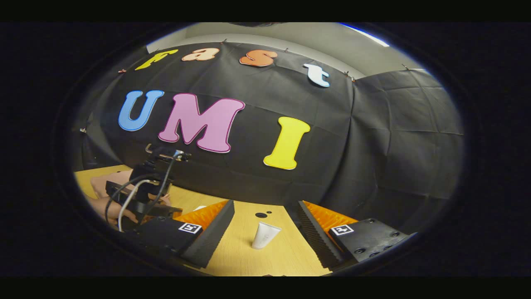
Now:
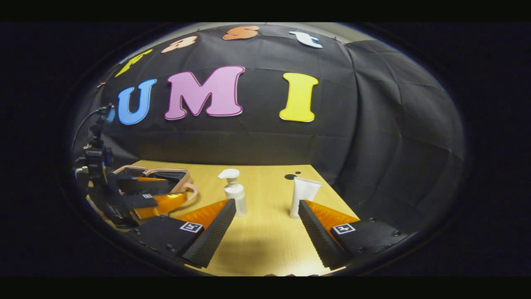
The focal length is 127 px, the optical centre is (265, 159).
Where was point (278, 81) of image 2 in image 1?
[273, 124]
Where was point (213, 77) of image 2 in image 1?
[213, 108]
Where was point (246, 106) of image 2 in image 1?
[234, 146]
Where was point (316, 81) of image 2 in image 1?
[308, 128]
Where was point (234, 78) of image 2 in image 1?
[232, 115]
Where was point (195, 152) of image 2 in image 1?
[178, 175]
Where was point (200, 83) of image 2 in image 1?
[200, 111]
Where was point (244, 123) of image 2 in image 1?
[228, 161]
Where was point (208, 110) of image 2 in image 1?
[199, 142]
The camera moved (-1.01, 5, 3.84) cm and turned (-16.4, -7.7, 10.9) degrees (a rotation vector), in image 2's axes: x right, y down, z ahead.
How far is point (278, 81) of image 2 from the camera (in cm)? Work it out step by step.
In image 1: (273, 124)
Lens distortion: too large to triangulate
Depth by eye ≈ 41.9 cm
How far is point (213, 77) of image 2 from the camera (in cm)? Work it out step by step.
In image 1: (213, 108)
Lens distortion: too large to triangulate
Depth by eye ≈ 37.2 cm
